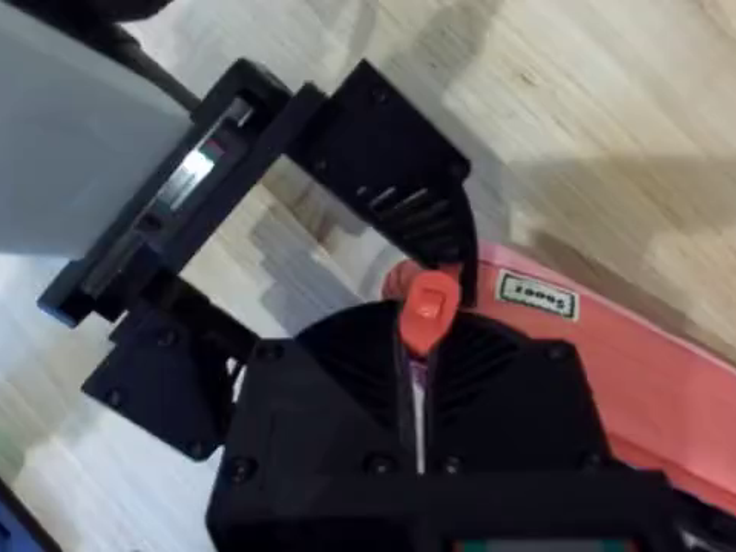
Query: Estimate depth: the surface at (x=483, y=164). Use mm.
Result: About 302 millimetres
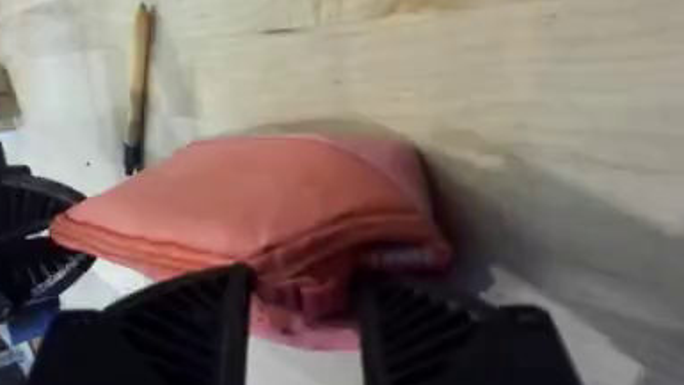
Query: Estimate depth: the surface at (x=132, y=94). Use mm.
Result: About 436 millimetres
